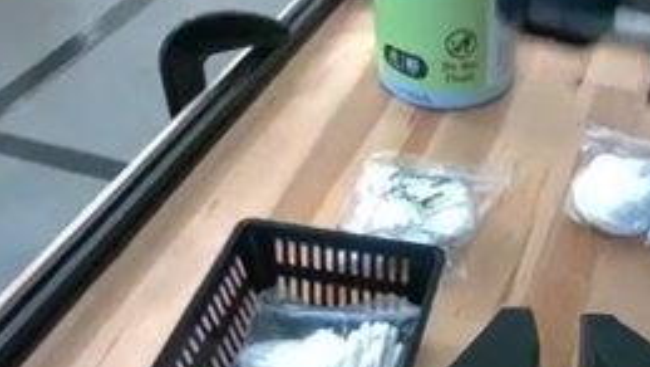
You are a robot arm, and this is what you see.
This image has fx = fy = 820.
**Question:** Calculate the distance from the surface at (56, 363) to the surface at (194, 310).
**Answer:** Looks like 4 in.

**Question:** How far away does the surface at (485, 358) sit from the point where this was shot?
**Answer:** It's 3 in away.

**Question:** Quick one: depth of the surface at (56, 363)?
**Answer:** Close to 18 in.

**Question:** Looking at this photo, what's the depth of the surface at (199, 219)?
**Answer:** About 21 in from the camera.

